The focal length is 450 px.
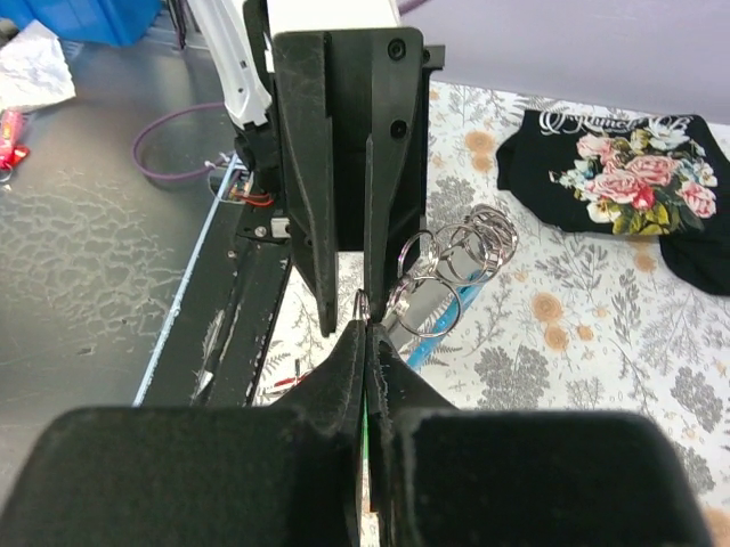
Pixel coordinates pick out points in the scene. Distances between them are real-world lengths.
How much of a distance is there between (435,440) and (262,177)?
1.985ft

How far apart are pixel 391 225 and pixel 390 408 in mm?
128

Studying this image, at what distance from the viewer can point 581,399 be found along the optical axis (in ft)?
1.723

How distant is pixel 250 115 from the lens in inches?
19.25

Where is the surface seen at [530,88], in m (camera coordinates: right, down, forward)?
(0.286, -0.337, 0.783)

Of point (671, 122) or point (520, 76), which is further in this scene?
point (520, 76)

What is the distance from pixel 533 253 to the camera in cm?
60.8

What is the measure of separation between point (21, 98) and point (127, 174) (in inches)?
9.45

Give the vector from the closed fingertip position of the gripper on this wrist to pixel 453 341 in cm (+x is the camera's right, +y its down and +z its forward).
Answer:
(10.5, 5.9, 40.6)

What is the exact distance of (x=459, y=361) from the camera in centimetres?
54.4

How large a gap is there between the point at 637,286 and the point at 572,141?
22.9 centimetres

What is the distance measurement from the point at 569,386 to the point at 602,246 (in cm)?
21.0

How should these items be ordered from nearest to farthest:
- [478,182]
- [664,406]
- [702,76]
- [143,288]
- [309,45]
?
[309,45]
[664,406]
[143,288]
[478,182]
[702,76]

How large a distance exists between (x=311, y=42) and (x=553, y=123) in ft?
1.959

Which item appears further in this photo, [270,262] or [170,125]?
[170,125]

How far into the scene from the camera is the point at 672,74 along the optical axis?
0.708 meters

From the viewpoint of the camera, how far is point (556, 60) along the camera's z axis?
72.9 centimetres

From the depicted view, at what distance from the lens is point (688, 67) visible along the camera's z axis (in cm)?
69.4

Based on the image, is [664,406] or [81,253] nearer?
[664,406]

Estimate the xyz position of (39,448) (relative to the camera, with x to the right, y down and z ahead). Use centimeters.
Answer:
(-2.5, 1.3, 3.3)

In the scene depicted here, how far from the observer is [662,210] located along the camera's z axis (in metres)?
0.574

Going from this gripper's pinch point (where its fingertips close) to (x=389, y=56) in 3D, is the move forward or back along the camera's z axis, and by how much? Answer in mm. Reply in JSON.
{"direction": "forward", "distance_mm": 29}

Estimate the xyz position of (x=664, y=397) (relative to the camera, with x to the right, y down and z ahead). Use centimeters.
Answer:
(35.2, 14.2, 52.7)

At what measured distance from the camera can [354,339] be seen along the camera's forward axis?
12.5 centimetres

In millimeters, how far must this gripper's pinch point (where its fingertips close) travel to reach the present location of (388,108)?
92

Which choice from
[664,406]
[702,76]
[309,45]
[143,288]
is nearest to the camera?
[309,45]

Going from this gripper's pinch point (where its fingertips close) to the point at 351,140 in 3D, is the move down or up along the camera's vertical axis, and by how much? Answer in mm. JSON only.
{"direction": "up", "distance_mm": 78}
